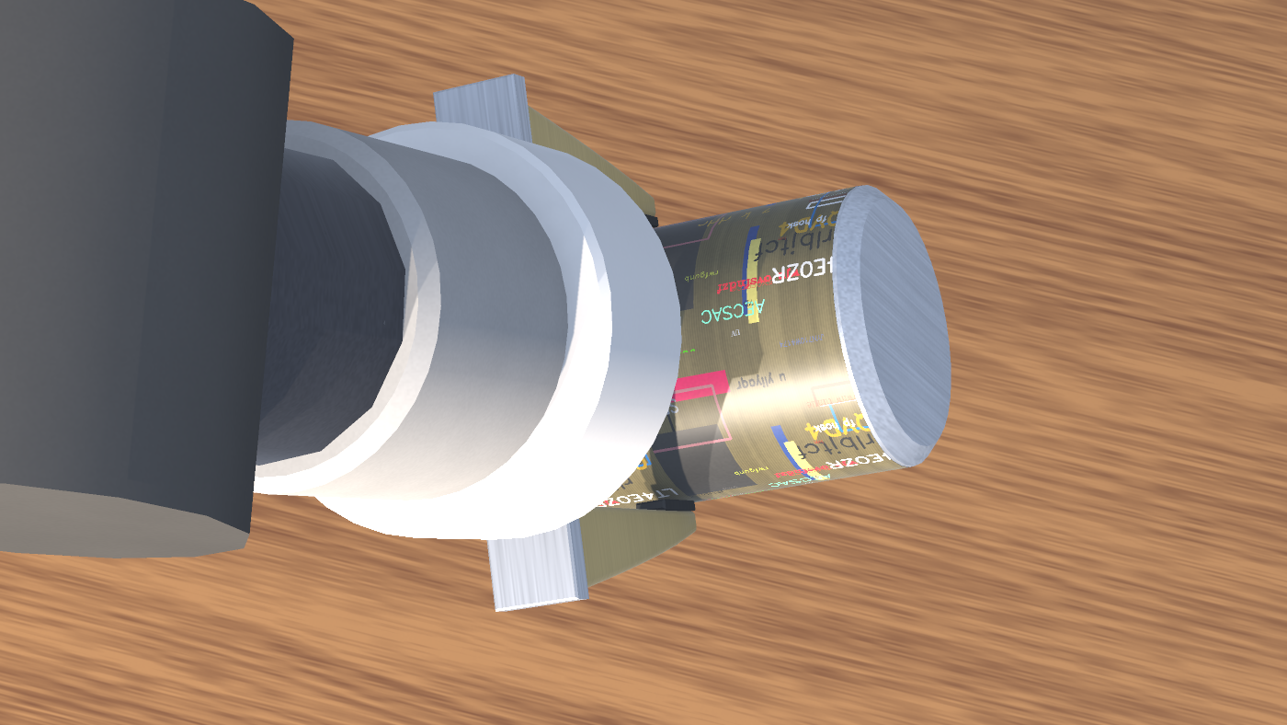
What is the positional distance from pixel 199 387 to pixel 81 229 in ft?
0.100

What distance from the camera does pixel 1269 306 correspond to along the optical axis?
88.3 centimetres

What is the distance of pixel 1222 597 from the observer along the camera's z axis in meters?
0.865

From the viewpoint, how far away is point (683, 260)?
0.683m

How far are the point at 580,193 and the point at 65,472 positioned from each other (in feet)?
0.576

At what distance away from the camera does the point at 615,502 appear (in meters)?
0.703

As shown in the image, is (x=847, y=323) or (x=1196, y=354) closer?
(x=847, y=323)

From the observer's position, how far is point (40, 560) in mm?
878

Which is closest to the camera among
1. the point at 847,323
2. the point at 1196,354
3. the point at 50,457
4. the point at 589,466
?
the point at 50,457

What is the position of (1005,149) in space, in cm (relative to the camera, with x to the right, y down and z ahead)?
(10.9, -6.4, 89.5)

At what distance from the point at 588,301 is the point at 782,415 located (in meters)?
0.097

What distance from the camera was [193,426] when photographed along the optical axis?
0.458 m

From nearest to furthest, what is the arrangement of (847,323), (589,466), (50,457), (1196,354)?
(50,457), (589,466), (847,323), (1196,354)

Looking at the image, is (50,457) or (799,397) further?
(799,397)

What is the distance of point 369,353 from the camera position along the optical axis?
0.528 m

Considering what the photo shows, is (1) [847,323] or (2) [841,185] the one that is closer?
(1) [847,323]

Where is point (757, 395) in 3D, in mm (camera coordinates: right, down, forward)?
(26, 7, 669)

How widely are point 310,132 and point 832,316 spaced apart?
0.155 m

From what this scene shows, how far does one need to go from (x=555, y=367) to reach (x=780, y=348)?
0.096m

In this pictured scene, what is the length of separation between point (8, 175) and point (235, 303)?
0.042 meters

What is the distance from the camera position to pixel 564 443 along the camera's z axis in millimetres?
586

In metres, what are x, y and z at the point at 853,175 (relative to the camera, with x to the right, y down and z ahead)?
(0.063, -0.056, 0.895)

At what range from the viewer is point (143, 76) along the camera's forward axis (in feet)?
1.503
